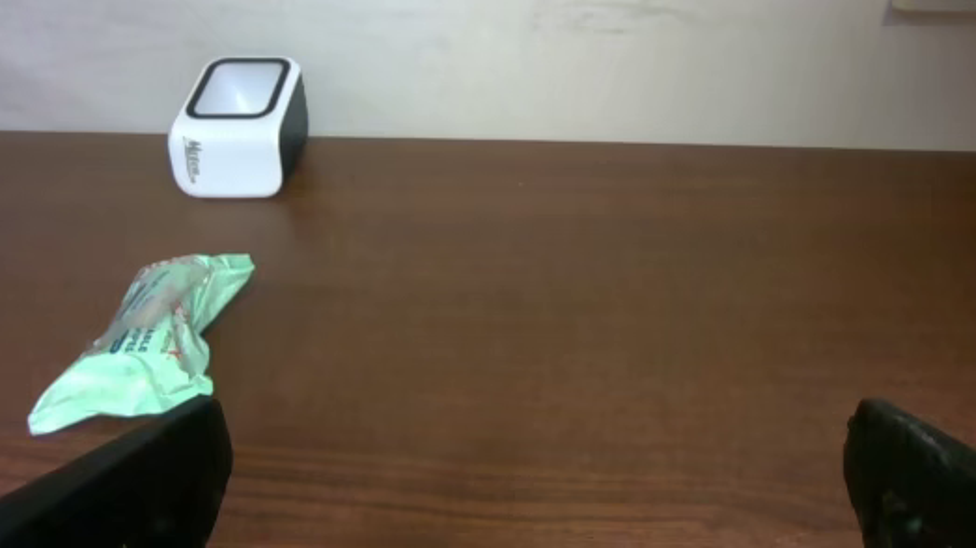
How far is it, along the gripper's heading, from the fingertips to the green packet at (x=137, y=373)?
162 mm
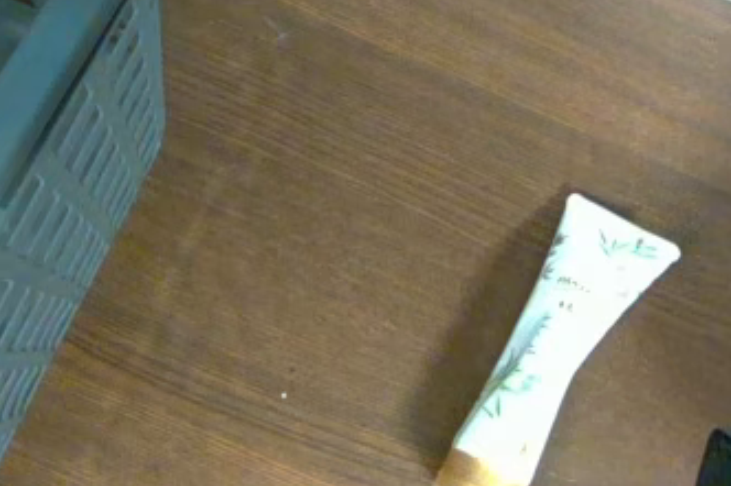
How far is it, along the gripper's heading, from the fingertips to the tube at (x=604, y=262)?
326 mm
